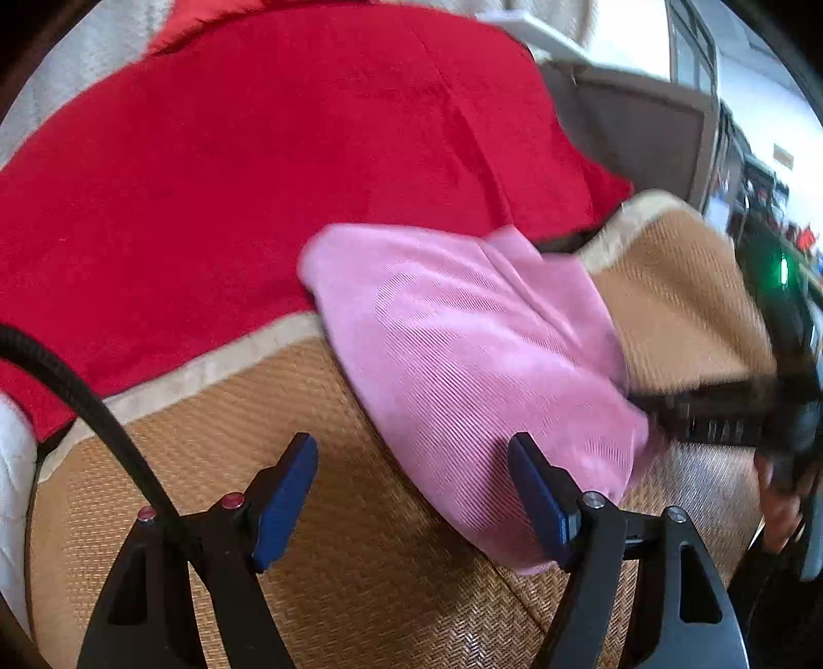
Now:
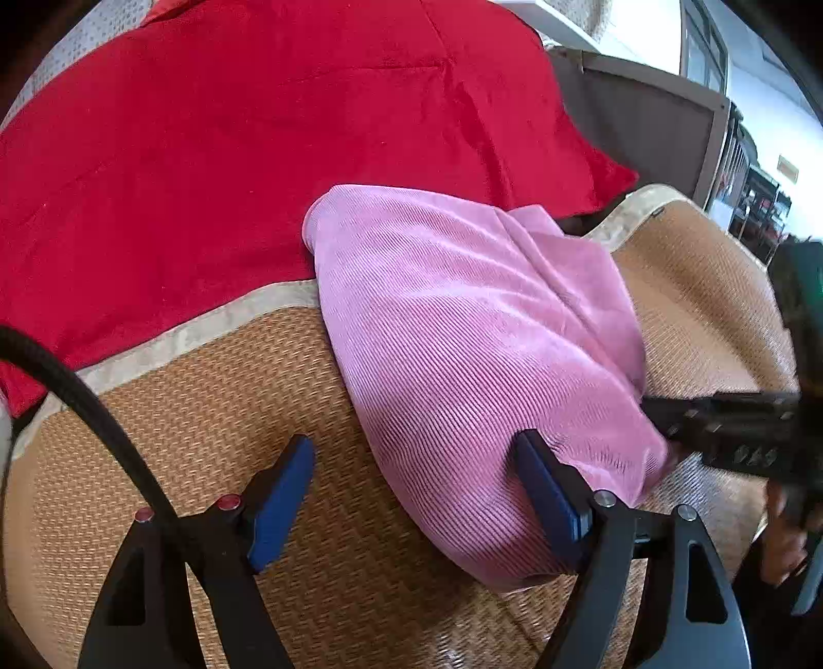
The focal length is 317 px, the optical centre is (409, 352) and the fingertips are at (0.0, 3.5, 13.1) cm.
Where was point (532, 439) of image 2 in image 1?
[523, 442]
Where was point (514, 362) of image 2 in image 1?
[507, 376]
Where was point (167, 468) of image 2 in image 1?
[206, 488]
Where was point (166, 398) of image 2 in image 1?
[200, 424]
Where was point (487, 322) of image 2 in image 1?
[481, 343]
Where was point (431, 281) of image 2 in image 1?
[429, 310]
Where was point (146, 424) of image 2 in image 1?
[182, 449]
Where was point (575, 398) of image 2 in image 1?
[562, 402]
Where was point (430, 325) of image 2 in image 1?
[431, 348]
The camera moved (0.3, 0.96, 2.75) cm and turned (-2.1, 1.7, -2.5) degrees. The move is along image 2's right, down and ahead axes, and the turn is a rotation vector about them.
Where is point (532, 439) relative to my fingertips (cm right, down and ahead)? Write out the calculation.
Same point in image 1: (523, 442)
Lens distortion: too large to triangulate
Estimated depth ~ 11.2 cm
Right of the camera ~ 4.7 cm
Down from the camera ~ 3.4 cm
Offset = (right, down, depth) - fingertips = (4.7, 3.4, 11.2) - (0.0, 3.5, 13.1) = (4.7, -0.1, -1.9) cm
Between the fingers? maybe
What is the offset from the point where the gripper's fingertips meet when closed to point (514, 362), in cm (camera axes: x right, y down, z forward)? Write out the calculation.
Same point in image 1: (507, 376)
Lens distortion: too large to triangulate
Estimated depth ~ 14.1 cm
Right of the camera = (x - centre x) * depth / focal length = (514 - 409) * 14.1 / 317 = 4.7 cm
Down from the camera = (y - centre y) * depth / focal length = (362 - 352) * 14.1 / 317 = 0.4 cm
Offset = (right, down, depth) - fingertips = (4.7, 0.4, 14.1) - (0.0, 3.5, 13.1) = (4.7, -3.1, 1.0) cm
Between the fingers? no
